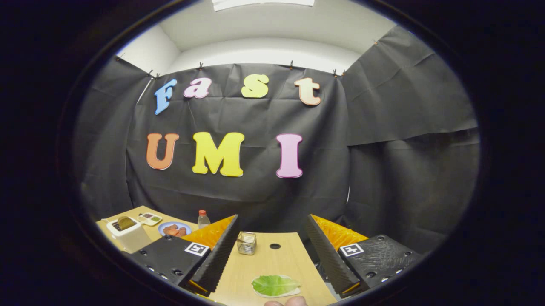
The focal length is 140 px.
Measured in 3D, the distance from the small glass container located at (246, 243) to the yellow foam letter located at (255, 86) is 1079mm.
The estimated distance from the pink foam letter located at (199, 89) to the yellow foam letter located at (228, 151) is 632mm.
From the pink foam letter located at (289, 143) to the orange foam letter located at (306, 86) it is 519mm.
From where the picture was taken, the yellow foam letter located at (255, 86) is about 854mm away.
